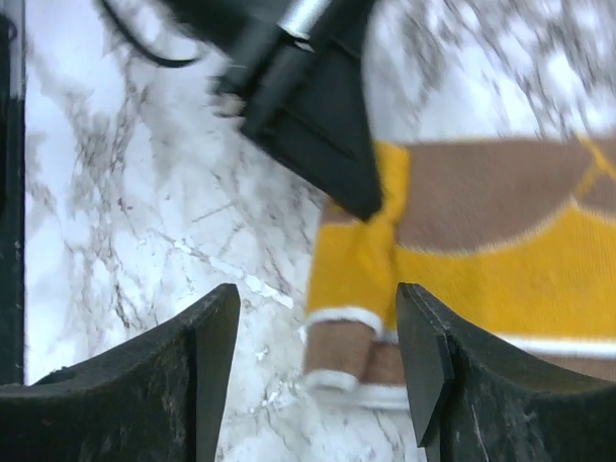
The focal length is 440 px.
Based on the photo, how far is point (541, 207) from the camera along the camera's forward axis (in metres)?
0.214

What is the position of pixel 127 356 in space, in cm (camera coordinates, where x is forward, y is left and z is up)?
(8.8, 3.5, -2.5)

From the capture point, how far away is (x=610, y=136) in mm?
213

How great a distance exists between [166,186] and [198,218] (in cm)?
3.7

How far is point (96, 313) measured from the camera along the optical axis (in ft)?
0.916

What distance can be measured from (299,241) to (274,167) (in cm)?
5.5

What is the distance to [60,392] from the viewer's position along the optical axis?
2.42 inches

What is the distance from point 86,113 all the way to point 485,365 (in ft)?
1.157

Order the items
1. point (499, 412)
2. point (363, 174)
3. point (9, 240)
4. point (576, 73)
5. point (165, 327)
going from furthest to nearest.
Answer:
point (9, 240) → point (576, 73) → point (363, 174) → point (165, 327) → point (499, 412)

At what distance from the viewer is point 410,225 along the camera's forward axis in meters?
0.229

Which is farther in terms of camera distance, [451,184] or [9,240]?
[9,240]

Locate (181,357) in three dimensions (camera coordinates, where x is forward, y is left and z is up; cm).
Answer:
(9.4, 2.6, -2.7)

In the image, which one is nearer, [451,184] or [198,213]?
[451,184]

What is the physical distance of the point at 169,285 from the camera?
27.3 centimetres

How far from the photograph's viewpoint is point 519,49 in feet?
0.884

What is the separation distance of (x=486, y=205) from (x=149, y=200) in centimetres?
21.3

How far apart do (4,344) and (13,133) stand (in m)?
0.166

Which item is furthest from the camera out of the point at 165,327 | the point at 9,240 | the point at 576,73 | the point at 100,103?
the point at 100,103

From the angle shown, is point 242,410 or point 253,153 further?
point 253,153

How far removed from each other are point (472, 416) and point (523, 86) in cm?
24.8

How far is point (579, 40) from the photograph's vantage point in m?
0.261

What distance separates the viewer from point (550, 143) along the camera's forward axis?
0.728 ft

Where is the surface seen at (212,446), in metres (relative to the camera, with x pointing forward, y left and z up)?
(0.118, 0.025, -0.058)
